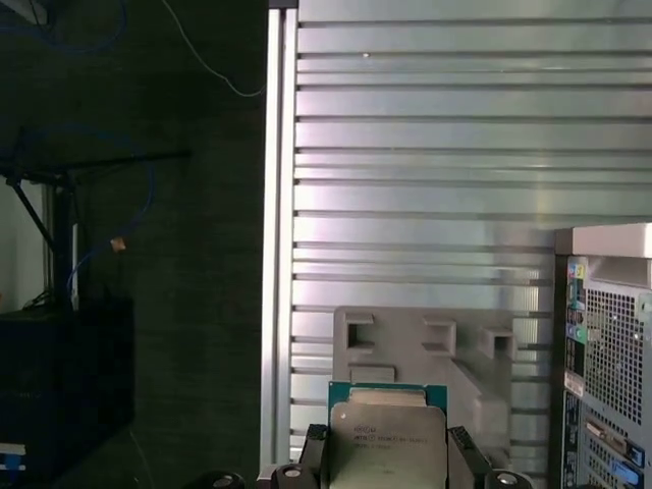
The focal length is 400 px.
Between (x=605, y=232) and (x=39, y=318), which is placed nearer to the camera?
(x=605, y=232)

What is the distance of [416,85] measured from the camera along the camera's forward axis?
495 mm

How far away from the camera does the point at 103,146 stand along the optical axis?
4.529 ft

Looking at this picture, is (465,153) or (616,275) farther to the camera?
(465,153)

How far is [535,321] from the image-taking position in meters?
0.489

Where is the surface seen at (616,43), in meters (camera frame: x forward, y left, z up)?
(0.478, -0.348, 0.246)

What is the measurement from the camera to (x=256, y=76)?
1341 mm

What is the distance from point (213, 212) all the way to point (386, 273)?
982mm

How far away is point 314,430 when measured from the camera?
132 millimetres

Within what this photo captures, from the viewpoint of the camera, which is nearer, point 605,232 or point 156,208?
point 605,232

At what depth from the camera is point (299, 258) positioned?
0.510 meters

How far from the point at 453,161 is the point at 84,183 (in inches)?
52.93

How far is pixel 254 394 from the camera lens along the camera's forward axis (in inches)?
52.83

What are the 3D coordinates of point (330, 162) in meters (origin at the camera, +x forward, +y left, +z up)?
(0.506, -0.006, 0.108)

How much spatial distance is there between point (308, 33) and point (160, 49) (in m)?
1.092

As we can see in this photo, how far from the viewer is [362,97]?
500 millimetres

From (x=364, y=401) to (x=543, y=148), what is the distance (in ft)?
1.526

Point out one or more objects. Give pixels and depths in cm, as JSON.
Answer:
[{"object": "ribbed silver metal table", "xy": [458, 153], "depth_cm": 49.3}, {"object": "cpu", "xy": [387, 441], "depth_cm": 13.0}]
